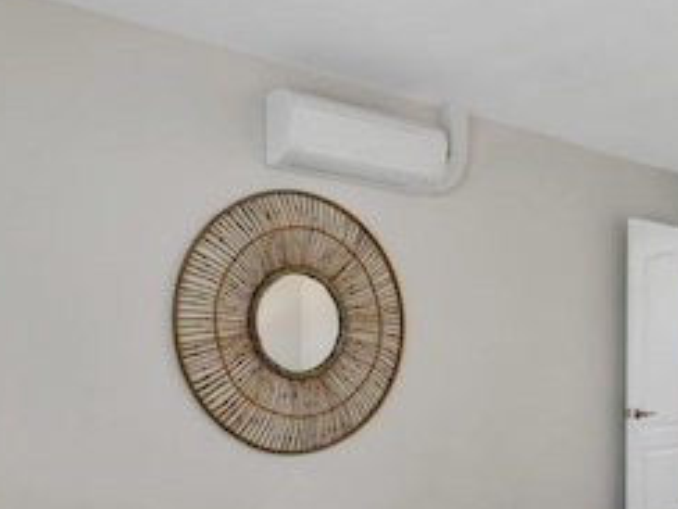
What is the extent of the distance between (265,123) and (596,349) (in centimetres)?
226

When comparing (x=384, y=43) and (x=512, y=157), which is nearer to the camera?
(x=384, y=43)

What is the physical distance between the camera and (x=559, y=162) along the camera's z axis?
15.9 feet

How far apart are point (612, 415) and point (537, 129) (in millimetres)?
1641

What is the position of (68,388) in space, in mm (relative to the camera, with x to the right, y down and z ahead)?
(-932, 477, 3257)

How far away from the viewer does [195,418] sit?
352cm

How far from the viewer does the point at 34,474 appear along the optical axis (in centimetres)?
316

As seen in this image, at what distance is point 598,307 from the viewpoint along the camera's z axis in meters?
4.91

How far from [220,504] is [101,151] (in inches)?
54.8

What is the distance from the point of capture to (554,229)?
476 centimetres

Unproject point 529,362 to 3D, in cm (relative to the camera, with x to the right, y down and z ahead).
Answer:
(99, 56, 457)

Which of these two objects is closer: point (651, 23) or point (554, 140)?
point (651, 23)

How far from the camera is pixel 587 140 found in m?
4.84

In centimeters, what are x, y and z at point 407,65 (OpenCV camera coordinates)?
(30, -76, 386)

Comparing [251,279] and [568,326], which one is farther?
[568,326]

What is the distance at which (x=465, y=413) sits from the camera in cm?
430

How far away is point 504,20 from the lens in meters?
3.32

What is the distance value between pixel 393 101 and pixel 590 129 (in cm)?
111

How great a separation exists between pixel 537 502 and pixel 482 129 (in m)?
1.93

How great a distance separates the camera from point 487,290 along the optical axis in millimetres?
4459

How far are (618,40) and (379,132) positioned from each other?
104cm
